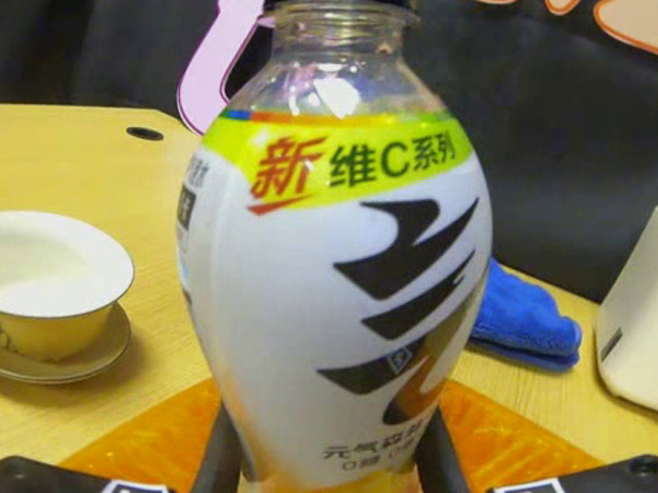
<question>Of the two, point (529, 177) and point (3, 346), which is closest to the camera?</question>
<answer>point (3, 346)</answer>
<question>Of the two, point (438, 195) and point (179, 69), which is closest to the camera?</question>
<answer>point (438, 195)</answer>
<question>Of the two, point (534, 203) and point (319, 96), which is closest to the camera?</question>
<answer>point (319, 96)</answer>
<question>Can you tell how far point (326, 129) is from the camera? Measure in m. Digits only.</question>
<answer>0.068</answer>
